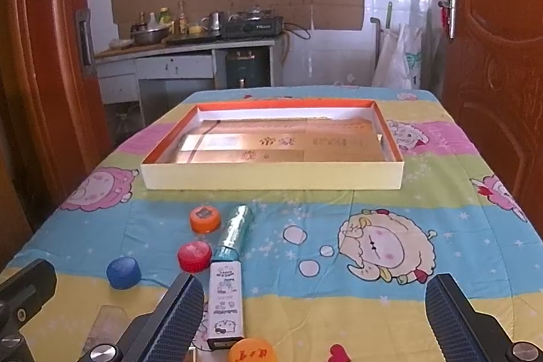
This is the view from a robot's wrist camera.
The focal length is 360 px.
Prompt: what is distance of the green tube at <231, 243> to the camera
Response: 30.0 centimeters

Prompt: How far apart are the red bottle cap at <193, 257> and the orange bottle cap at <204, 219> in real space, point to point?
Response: 5.3 centimeters

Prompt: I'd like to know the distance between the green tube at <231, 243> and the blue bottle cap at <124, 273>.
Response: 9.6 centimeters

